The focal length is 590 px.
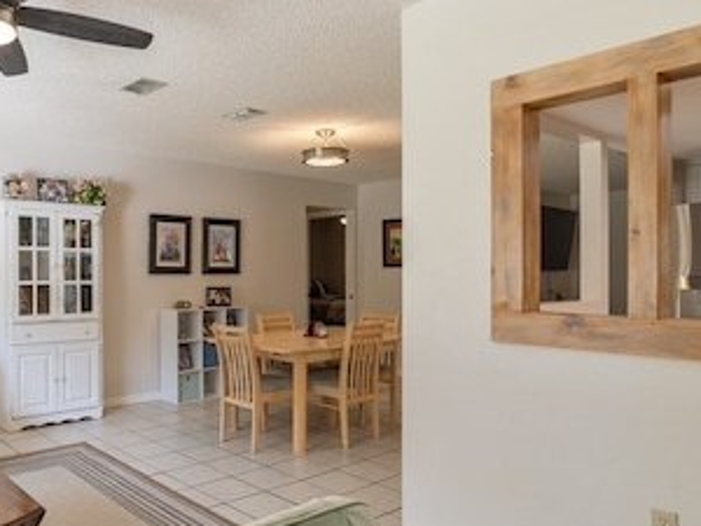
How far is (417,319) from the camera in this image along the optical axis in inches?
107

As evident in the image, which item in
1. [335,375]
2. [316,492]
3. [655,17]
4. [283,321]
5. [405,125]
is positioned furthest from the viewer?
[335,375]

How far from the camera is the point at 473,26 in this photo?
8.45 ft

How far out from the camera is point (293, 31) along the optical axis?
2893mm

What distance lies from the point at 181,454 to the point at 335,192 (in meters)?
4.47

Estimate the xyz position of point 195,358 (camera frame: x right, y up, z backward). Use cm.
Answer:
(-159, -97, -569)

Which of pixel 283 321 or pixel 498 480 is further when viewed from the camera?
pixel 283 321

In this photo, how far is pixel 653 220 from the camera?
7.25 feet

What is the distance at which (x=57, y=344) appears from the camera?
4392 millimetres

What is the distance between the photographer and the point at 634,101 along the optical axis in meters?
2.25

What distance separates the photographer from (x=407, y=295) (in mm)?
2759

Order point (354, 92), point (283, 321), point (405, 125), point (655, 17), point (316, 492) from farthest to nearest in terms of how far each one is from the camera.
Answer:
point (283, 321) > point (354, 92) > point (316, 492) > point (405, 125) > point (655, 17)

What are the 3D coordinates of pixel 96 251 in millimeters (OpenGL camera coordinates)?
(-2192, 105, -4686)

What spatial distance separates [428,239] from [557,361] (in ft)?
2.25

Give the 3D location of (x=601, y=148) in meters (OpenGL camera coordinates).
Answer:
(1.46, 0.71, -4.21)

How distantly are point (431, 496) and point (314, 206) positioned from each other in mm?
5082

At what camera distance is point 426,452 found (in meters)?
2.68

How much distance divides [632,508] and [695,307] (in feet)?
8.85

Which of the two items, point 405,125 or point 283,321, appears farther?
point 283,321

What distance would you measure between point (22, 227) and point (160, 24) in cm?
248

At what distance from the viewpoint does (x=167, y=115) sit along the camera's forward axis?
4.14m

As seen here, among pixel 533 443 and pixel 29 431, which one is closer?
pixel 533 443

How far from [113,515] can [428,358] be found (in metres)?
1.76
